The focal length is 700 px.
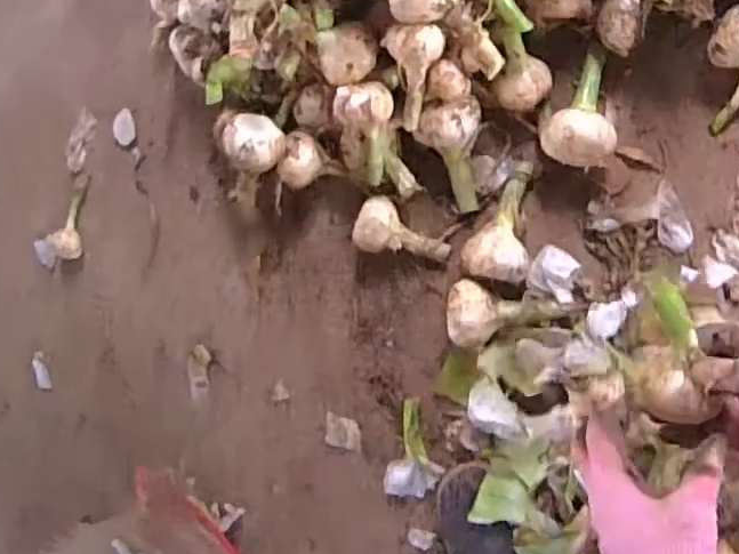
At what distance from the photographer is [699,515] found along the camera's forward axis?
0.337 meters

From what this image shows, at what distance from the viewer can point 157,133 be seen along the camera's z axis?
76.3 centimetres

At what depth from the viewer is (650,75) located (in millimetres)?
580

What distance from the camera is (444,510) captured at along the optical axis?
638 millimetres

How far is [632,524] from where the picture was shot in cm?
34.9

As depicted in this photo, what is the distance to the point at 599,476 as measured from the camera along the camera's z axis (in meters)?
0.373
